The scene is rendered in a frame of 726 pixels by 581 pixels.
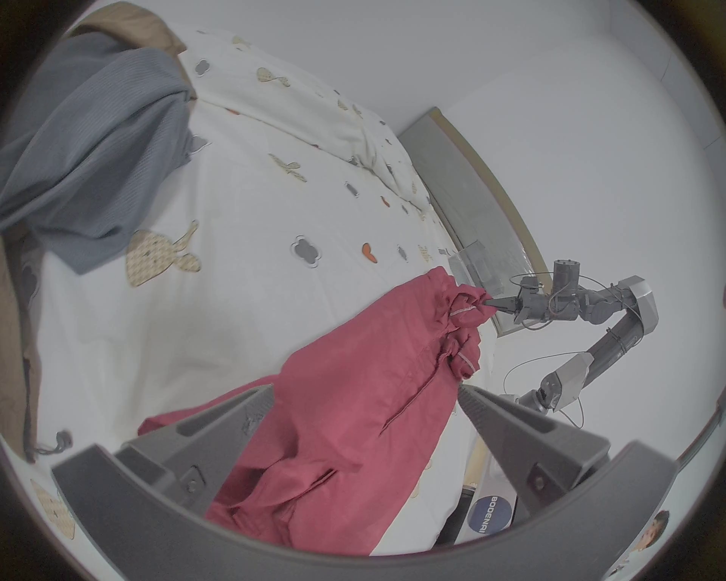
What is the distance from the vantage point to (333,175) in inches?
15.68

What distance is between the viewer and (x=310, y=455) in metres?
0.135

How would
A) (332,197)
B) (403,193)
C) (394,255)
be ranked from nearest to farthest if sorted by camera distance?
(332,197)
(394,255)
(403,193)

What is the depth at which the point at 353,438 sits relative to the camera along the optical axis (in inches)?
6.66

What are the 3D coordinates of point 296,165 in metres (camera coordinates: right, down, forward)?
(-0.125, -0.235, 0.317)

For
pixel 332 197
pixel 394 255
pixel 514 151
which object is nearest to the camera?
pixel 332 197

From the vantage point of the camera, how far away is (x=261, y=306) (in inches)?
7.08

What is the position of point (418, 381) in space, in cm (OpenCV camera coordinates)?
(8.7, 14.3, 28.9)

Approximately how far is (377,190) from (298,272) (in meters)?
0.431

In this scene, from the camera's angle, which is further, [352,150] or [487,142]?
[487,142]

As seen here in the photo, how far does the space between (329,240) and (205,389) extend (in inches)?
9.74

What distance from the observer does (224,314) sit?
150 mm

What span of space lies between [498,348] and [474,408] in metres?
1.086

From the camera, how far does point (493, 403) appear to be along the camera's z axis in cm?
6.4

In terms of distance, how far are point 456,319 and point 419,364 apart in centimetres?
13.4

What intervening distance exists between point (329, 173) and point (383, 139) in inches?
24.18

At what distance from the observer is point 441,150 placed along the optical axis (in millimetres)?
1005

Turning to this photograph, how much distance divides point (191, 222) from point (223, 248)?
44mm

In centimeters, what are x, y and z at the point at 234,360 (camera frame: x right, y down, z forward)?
(-10.8, 5.8, 14.2)

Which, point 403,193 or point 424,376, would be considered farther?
point 403,193

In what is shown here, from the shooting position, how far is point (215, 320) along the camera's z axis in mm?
143

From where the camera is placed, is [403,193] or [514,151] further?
[514,151]

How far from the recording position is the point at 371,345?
0.780 ft
